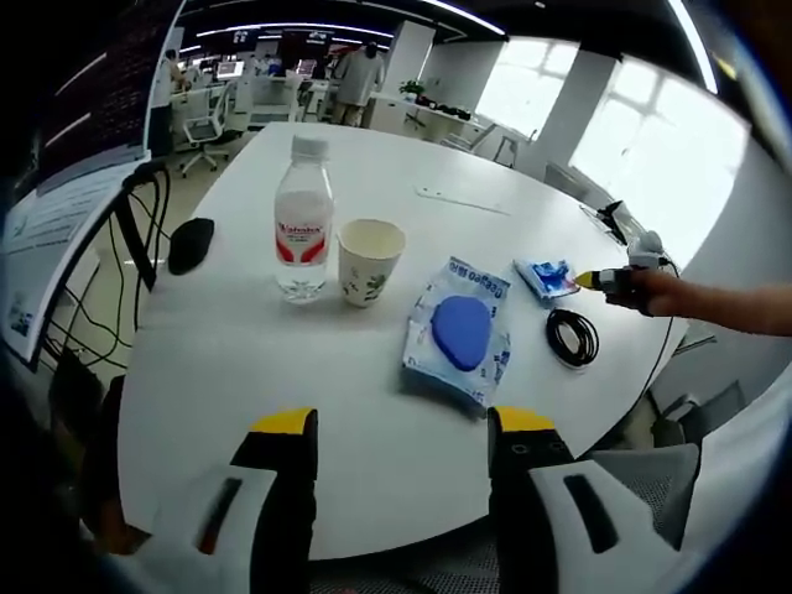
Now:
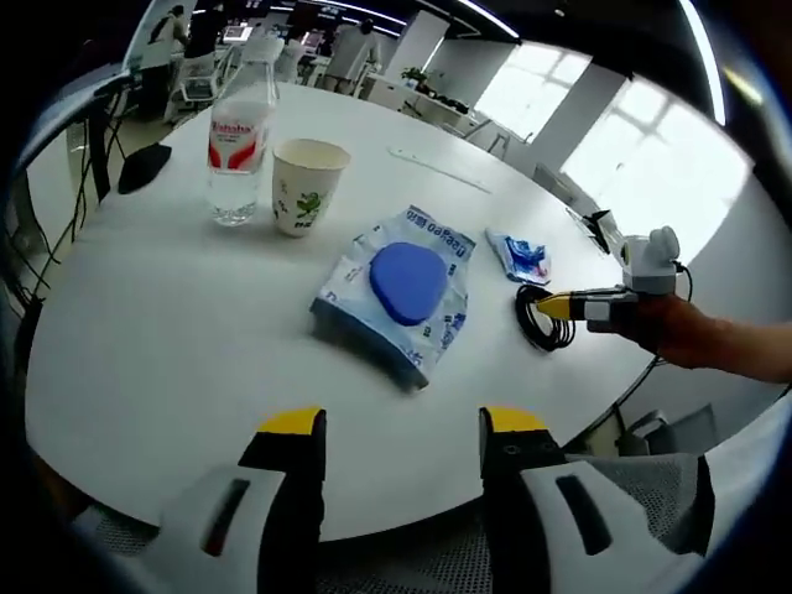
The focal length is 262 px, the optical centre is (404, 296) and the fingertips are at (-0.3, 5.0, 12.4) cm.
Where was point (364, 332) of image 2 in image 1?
[441, 385]
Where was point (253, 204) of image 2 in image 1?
[323, 284]
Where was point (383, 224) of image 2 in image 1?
[433, 282]
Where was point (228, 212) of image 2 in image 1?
[298, 291]
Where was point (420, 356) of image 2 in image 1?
[482, 394]
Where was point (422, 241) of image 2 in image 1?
[467, 291]
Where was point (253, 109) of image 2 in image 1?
[316, 207]
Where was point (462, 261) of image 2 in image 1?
[500, 302]
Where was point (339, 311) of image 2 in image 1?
[422, 373]
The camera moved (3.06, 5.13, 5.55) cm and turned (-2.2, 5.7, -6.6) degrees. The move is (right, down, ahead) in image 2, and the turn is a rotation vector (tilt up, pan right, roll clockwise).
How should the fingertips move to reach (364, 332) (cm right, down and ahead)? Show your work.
In image 1: (441, 385)
Lens distortion: too large to triangulate
Depth by eye ≈ 18.5 cm
Right of the camera = (x - centre x) * depth / focal length = (364 - 404) * 18.5 / 262 = -2.8 cm
Down from the camera = (y - centre y) * depth / focal length = (332 - 296) * 18.5 / 262 = 2.5 cm
Offset = (right, down, depth) - fingertips = (-2.8, 2.5, 18.5) - (-0.3, 5.0, 12.4) = (-2.5, -2.5, 6.1) cm
Between the fingers? no
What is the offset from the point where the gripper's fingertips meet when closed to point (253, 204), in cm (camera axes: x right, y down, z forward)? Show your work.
In image 1: (323, 284)
Lens distortion: too large to triangulate
Depth by eye ≈ 21.1 cm
Right of the camera ≈ -14.5 cm
Down from the camera ≈ -8.8 cm
Offset = (right, down, depth) - fingertips = (-14.5, -8.8, 21.1) - (-0.3, 5.0, 12.4) = (-14.2, -13.8, 8.7) cm
Between the fingers? no
